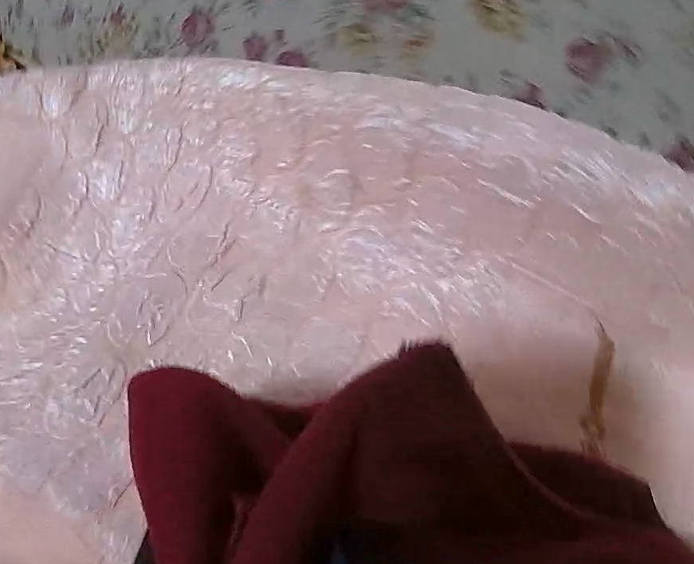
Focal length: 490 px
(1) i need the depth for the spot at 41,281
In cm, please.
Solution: 22.4 centimetres
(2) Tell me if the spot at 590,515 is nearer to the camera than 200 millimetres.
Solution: Yes
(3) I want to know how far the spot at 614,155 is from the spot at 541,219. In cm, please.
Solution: 4.0 centimetres
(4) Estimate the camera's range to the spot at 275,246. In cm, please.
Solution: 21.4 centimetres
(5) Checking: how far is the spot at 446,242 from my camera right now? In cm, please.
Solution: 19.9 centimetres
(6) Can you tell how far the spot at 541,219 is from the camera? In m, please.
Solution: 0.179 metres
